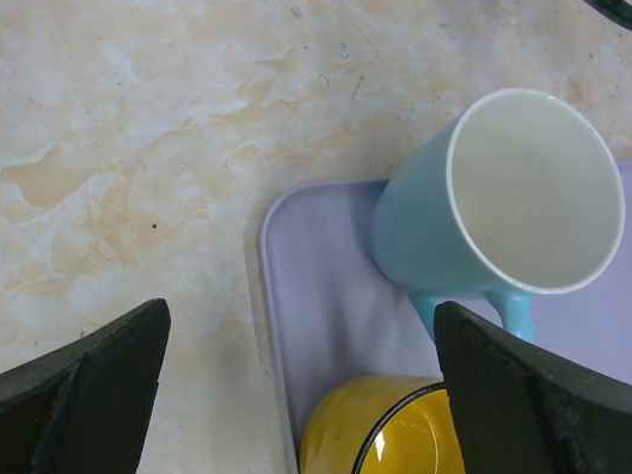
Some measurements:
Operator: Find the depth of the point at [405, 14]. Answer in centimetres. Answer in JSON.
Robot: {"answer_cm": 31.6}
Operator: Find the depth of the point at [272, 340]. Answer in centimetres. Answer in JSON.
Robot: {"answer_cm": 24.1}
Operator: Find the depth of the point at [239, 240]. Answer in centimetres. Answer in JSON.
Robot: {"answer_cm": 25.2}
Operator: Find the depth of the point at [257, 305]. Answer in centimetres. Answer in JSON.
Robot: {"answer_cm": 24.7}
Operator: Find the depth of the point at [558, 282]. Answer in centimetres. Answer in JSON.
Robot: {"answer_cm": 18.2}
